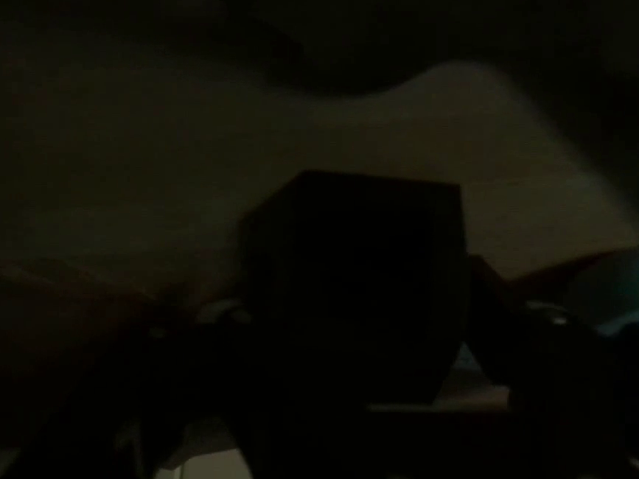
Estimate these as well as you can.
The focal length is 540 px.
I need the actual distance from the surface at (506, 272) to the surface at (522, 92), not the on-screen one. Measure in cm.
Approximately 7.5cm.
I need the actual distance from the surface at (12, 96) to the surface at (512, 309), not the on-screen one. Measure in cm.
Approximately 13.6cm.
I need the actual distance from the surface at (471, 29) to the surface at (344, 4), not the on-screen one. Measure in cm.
Approximately 2.9cm.
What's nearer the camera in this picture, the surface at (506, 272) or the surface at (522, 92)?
It looks like the surface at (522, 92) is nearer.
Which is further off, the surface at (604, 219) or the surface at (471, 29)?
Farther: the surface at (604, 219)
